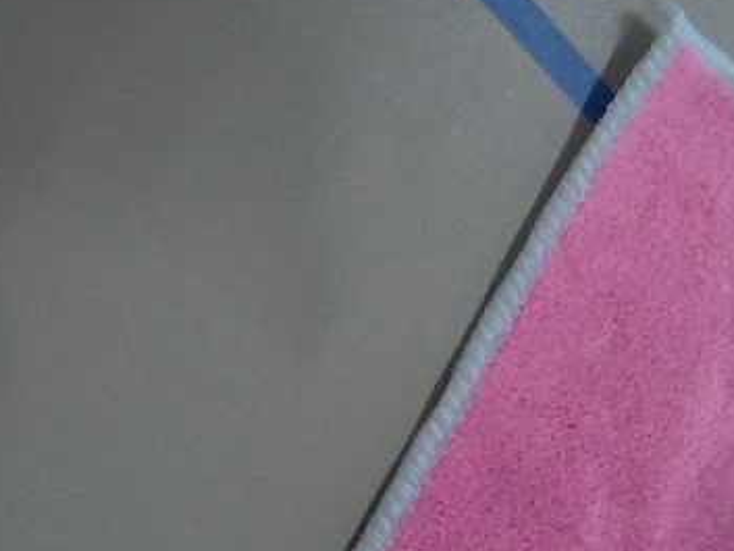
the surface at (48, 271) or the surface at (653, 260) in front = surface at (48, 271)
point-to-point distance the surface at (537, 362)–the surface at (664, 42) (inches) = 3.5
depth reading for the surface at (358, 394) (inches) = 9.0
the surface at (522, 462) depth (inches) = 9.9
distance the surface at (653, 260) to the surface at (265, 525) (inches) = 4.8
